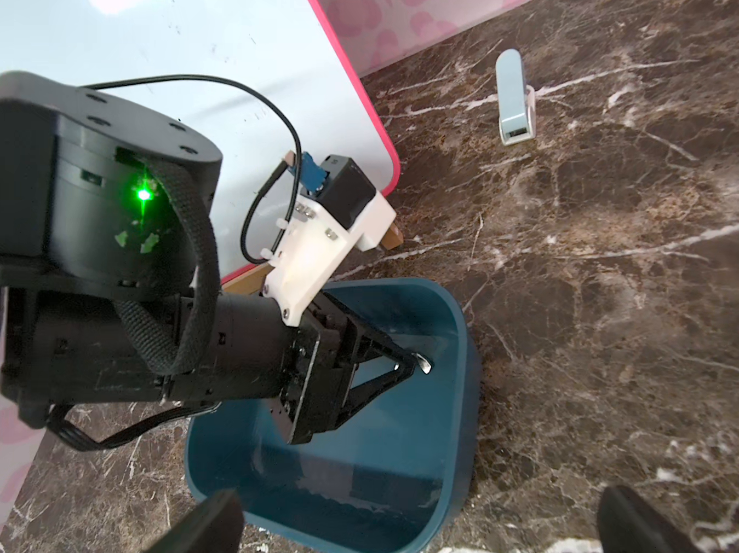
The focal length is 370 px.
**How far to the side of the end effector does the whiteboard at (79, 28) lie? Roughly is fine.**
left by 25 centimeters

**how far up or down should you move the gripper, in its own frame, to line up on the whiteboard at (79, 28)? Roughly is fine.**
up by 14 centimeters

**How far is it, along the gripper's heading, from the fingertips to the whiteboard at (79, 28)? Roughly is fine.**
approximately 26 centimeters

